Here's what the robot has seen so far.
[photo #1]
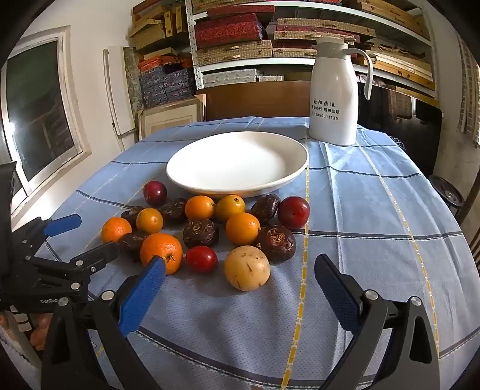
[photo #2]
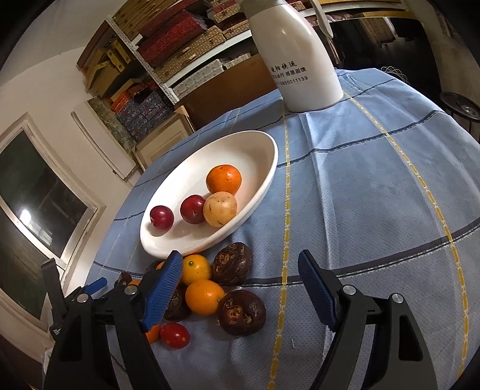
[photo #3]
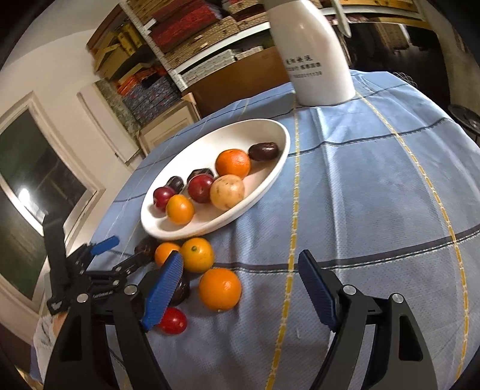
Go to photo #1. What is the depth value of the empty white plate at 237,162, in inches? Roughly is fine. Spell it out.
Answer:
fourteen inches
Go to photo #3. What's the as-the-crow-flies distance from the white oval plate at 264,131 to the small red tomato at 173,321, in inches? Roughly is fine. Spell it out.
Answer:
twelve inches
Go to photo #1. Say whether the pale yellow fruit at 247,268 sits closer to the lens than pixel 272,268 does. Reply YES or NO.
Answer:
YES
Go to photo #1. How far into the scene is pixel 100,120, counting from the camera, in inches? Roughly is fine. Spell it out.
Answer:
forty inches
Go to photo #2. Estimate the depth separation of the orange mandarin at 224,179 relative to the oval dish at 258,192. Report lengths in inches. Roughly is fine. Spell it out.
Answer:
two inches
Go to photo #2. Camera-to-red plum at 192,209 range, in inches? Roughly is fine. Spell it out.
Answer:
nine inches
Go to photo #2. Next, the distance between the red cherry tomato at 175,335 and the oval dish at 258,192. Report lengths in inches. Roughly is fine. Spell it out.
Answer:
seven inches
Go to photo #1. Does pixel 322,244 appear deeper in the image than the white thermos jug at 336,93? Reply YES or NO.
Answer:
NO
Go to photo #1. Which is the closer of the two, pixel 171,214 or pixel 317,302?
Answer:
pixel 317,302
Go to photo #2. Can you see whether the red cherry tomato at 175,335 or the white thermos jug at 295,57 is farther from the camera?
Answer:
the white thermos jug
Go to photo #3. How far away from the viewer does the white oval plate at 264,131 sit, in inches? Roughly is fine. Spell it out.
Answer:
eleven inches
